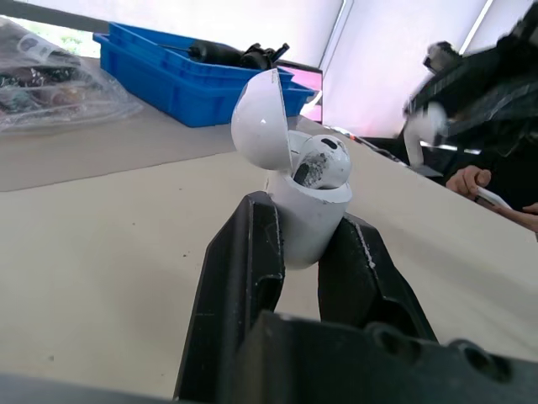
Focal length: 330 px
width of the earbud at (324, 166)?
0.013 m.
What's the z-distance of the earbud at (324, 166) from the camera?
0.079 m.
